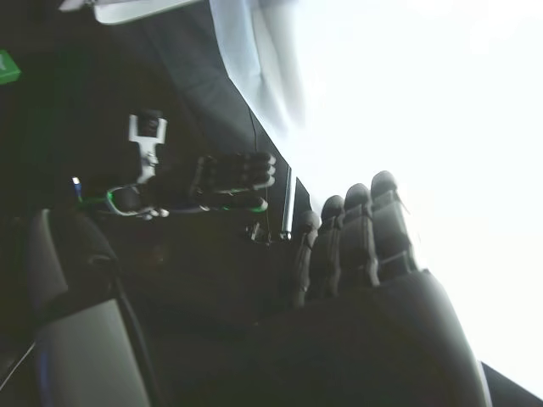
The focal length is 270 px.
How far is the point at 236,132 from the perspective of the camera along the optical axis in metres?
0.699

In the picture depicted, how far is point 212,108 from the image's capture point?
27.19 inches

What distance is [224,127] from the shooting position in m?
0.697
